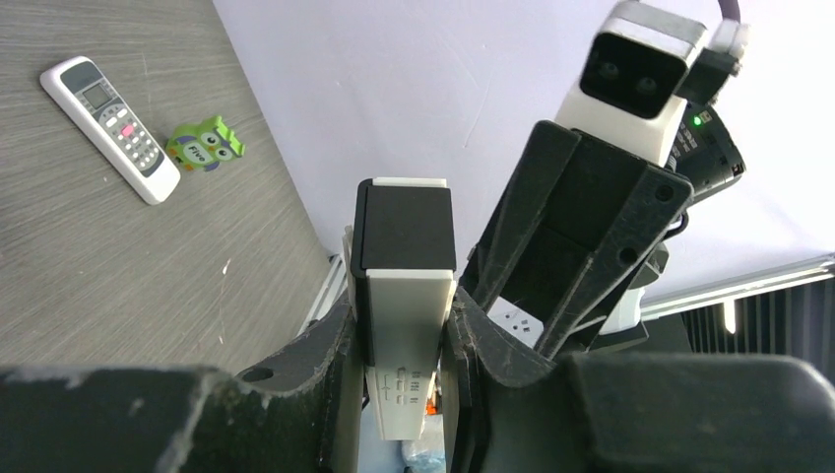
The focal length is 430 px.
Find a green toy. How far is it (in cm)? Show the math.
Position in the image: (204, 143)
Edges: (194, 124), (215, 168)
Size in the image = sqrt((215 - 194)^2 + (168 - 124)^2) = 49 px
Real size: about 5.2 cm
Depth = focal length * real size / size in the image = 430 * 5.2 / 49 = 45.6 cm
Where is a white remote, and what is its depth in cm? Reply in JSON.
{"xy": [77, 84], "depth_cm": 35.1}
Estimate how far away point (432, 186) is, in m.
0.11
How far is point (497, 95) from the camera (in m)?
0.73
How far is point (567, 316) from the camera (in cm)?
18.4
